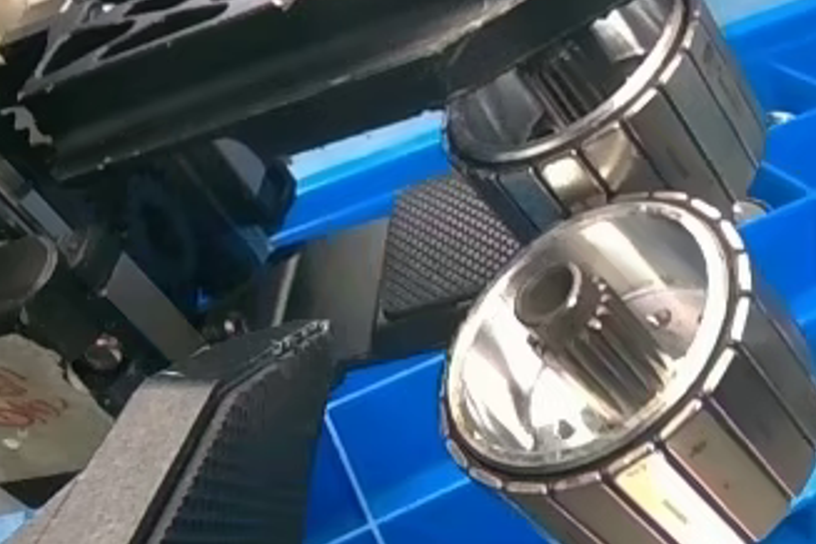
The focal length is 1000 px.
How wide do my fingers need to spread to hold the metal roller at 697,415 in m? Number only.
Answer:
0.038
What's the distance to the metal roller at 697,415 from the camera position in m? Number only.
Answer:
0.092
